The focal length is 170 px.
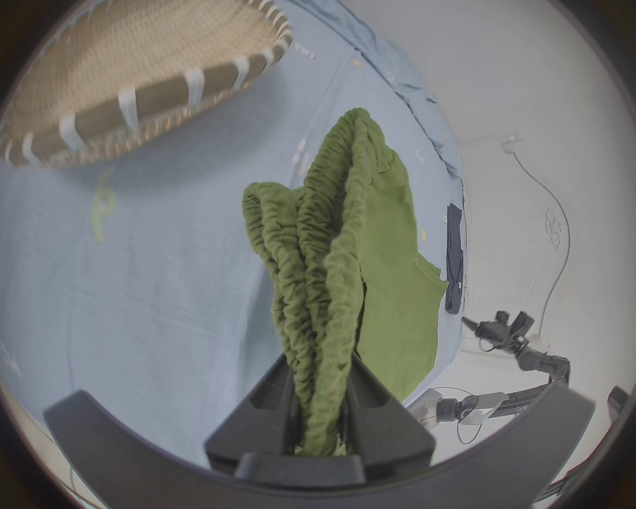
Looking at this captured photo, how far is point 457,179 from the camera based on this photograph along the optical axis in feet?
2.630

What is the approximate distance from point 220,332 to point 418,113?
790 millimetres

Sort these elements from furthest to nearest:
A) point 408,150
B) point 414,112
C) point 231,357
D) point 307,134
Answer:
point 414,112, point 408,150, point 307,134, point 231,357

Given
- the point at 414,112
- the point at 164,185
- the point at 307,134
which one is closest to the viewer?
the point at 164,185

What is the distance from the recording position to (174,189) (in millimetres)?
100

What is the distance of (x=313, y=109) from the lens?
0.181 metres

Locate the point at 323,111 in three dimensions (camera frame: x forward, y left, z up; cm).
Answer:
(19.2, -0.8, 19.4)

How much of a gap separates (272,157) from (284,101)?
85mm

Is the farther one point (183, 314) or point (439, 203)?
point (439, 203)

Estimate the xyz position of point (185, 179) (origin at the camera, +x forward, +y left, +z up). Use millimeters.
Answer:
(104, 100, 57)

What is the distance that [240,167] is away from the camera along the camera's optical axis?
130 millimetres

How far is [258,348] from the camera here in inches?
5.25

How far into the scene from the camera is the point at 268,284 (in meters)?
0.144

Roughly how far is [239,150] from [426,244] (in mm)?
413

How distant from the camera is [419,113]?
0.450m

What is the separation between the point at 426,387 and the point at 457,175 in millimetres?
957

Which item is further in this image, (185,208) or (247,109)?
(247,109)

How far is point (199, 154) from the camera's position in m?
0.109

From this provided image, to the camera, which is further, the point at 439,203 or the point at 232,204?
the point at 439,203

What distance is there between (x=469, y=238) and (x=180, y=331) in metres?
1.267

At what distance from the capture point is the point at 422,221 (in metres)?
0.361

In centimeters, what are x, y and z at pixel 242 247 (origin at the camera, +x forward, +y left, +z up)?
(13.1, 6.0, 0.6)

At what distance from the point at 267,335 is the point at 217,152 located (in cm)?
16.2
